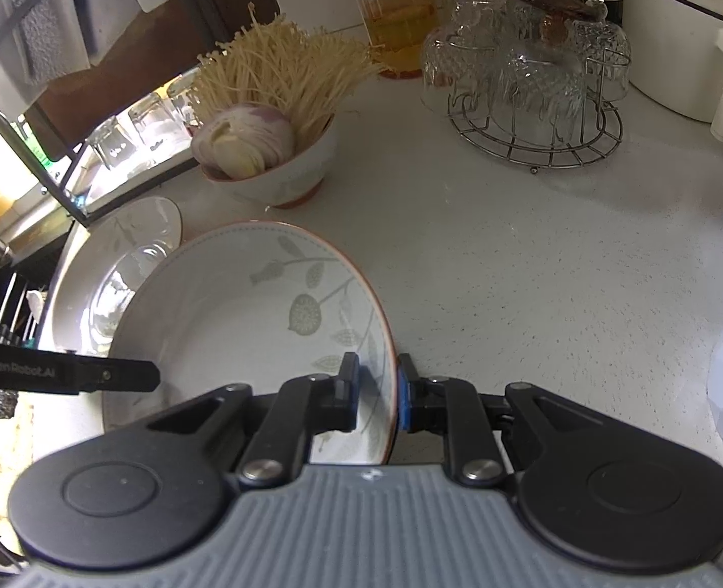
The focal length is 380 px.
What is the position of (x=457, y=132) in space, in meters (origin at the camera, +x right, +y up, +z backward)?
(0.086, 0.146, -0.307)

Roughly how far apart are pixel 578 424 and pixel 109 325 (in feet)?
1.21

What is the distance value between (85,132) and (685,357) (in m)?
0.68

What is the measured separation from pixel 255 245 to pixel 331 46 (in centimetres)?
18.8

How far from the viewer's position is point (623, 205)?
0.745 ft

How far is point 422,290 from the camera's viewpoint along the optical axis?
0.781 ft

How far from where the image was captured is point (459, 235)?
253 mm

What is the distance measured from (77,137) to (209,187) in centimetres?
26.5

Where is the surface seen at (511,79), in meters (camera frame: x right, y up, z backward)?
(0.103, 0.147, -0.210)

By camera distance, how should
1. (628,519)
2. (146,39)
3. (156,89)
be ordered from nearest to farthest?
(628,519) → (146,39) → (156,89)

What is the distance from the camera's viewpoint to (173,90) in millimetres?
355

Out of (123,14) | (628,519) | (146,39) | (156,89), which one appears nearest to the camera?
(628,519)

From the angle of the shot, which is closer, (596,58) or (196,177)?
(596,58)

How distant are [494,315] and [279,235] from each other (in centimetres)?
13.3

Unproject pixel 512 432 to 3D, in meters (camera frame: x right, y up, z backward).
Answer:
(0.036, -0.034, -0.080)

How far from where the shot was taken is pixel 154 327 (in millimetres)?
196

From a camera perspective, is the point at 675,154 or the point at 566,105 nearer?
the point at 566,105

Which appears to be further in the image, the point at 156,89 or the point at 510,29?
the point at 156,89

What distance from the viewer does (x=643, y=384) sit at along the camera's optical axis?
0.17 meters

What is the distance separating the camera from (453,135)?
1.008 ft

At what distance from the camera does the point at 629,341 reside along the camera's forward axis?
0.598 feet

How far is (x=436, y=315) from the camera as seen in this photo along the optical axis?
0.23 meters

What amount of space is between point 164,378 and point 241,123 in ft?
0.55
